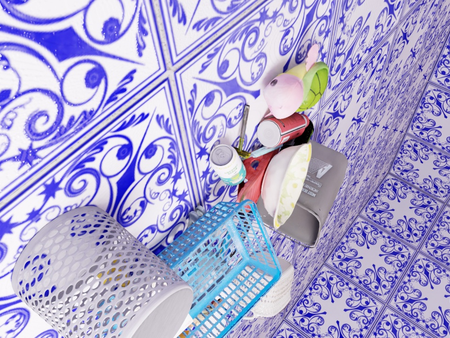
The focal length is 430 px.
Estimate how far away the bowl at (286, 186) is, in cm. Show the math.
Opposite edges: (302, 144), (275, 229)
Actual size ~ 20.0 cm
Size in the image = sqrt((302 - 275)**2 + (229 - 144)**2) = 89 px
Depth = focal length * actual size / size in the image = 430 * 20.0 / 89 = 96.6 cm
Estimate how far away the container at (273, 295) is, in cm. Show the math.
Opposite edges: (285, 260), (250, 320)
Actual size ~ 22.1 cm
Size in the image = sqrt((285 - 250)**2 + (320 - 260)**2) = 69 px
Depth = focal length * actual size / size in the image = 430 * 22.1 / 69 = 137.7 cm
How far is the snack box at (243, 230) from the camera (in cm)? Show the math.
Opposite edges: (234, 215), (255, 257)
Actual size ~ 12.6 cm
Size in the image = sqrt((255 - 234)**2 + (257 - 215)**2) = 47 px
Depth = focal length * actual size / size in the image = 430 * 12.6 / 47 = 115.3 cm
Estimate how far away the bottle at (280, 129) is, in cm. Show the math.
Opposite edges: (257, 136), (309, 121)
Actual size ~ 12.4 cm
Size in the image = sqrt((309 - 257)**2 + (136 - 121)**2) = 54 px
Depth = focal length * actual size / size in the image = 430 * 12.4 / 54 = 98.7 cm
